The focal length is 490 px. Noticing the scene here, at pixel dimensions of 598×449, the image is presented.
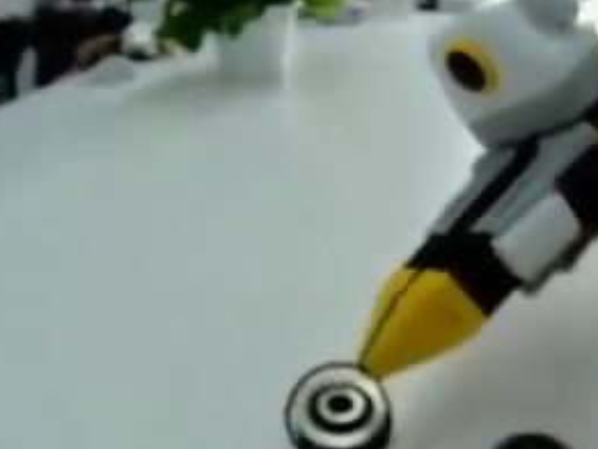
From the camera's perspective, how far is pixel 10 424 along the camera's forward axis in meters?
0.224

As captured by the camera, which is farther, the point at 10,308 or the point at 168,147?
the point at 168,147

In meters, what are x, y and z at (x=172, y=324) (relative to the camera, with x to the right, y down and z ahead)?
(-0.079, 0.061, 0.293)

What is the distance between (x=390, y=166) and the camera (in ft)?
1.545

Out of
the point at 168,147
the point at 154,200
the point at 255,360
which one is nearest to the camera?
the point at 255,360

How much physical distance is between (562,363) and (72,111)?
848 mm

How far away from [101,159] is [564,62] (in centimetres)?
52.4

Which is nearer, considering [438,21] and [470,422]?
[470,422]

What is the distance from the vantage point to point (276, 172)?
47.4 centimetres

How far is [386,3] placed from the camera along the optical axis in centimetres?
187.8

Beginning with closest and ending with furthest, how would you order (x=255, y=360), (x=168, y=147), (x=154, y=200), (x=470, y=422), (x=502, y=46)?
(x=502, y=46) < (x=470, y=422) < (x=255, y=360) < (x=154, y=200) < (x=168, y=147)

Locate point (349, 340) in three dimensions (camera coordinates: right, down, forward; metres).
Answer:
(0.028, 0.065, 0.269)

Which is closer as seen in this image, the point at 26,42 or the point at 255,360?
the point at 255,360

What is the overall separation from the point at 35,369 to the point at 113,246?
13.9cm

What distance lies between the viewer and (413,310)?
0.172m

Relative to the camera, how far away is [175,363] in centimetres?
26.2

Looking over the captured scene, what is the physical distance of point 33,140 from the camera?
2.230ft

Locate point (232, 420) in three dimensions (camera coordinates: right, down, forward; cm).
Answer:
(-3.4, 9.6, 22.5)

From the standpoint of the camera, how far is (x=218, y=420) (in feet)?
0.742

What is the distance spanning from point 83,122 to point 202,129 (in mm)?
254

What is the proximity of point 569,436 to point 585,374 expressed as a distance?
46mm

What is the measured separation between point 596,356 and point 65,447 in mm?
299

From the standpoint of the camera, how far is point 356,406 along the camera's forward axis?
8.04 inches
